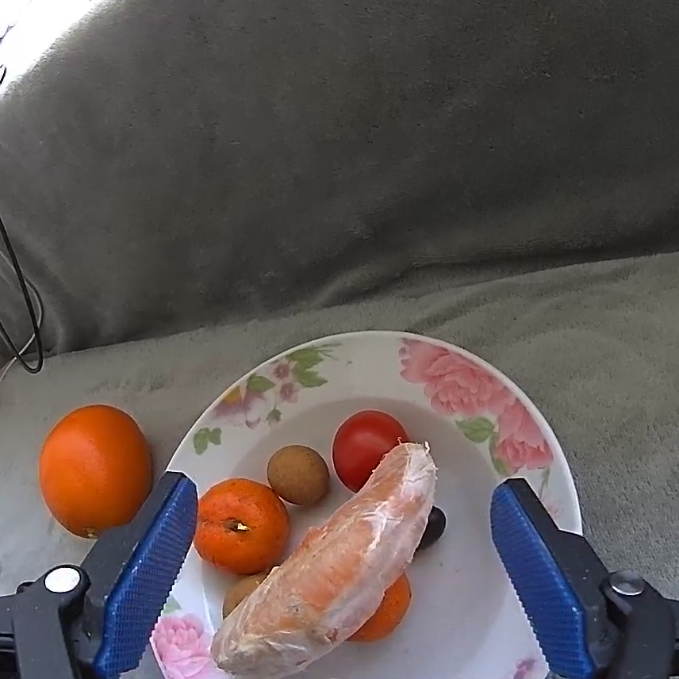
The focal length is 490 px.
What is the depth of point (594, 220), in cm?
20.3
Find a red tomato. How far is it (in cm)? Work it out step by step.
Location: (366, 436)
Edges: (335, 472), (390, 416)
Apparent size = √((390 - 335)² + (472 - 416)²) = 78 px
Real size ≈ 3.0 cm
Distance from the camera = focal length × real size / apparent size = 490 × 3.0 / 78 = 18.8 cm
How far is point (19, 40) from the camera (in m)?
0.263
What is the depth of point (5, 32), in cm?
22.1
